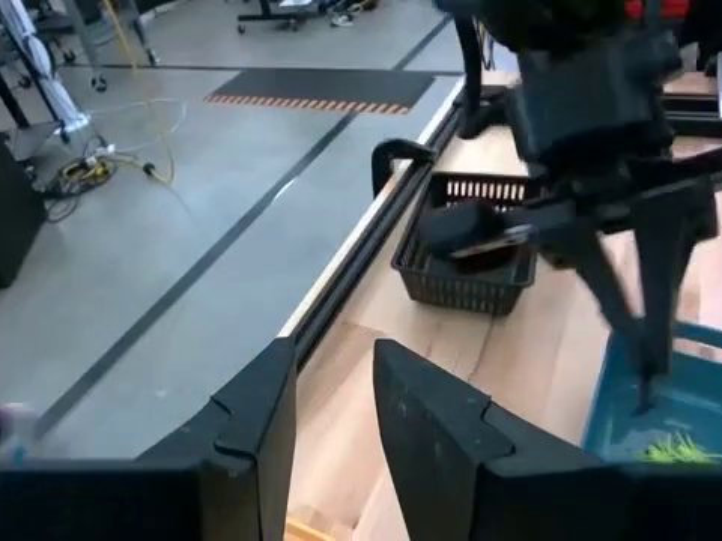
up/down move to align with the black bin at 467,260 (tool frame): 4 cm down
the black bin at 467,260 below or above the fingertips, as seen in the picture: above
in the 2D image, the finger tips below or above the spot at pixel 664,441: above
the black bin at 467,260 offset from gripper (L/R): 10 cm right
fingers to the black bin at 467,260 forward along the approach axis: 18 cm
